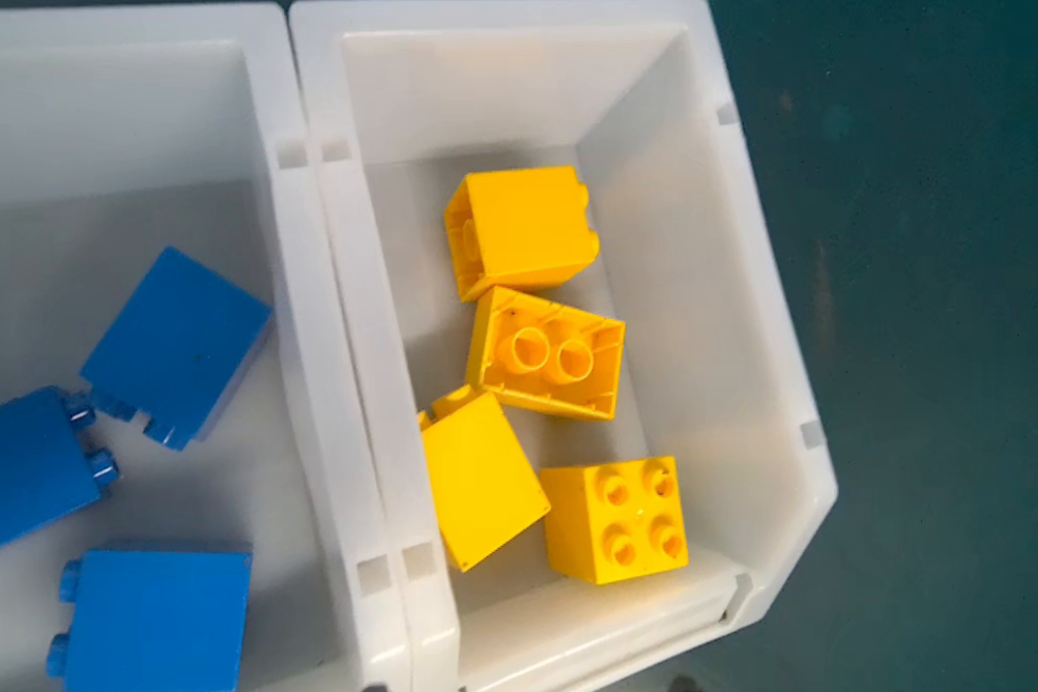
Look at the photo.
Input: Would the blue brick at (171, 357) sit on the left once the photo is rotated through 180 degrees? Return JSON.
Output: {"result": "no"}
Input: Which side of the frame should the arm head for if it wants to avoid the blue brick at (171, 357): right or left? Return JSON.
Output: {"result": "right"}
